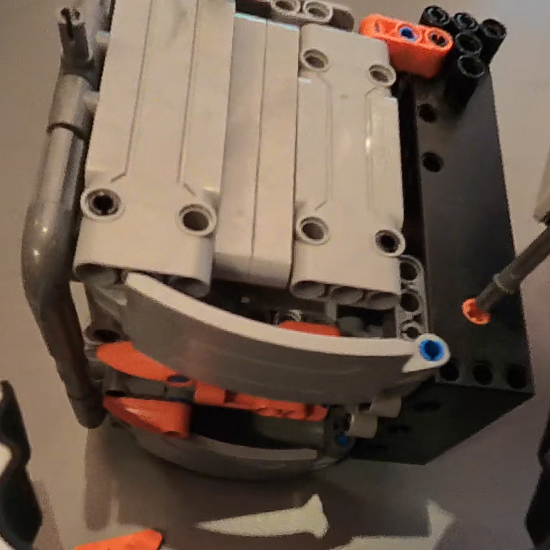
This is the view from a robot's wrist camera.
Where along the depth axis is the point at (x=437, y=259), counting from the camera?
136 millimetres.
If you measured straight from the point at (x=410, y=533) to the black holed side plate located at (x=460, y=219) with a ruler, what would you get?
95 millimetres.
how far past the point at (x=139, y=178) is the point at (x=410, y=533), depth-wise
54 millimetres.
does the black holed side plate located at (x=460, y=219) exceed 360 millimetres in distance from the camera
Nope.
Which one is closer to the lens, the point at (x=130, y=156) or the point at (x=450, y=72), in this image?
The point at (x=130, y=156).
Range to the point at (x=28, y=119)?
256 millimetres.
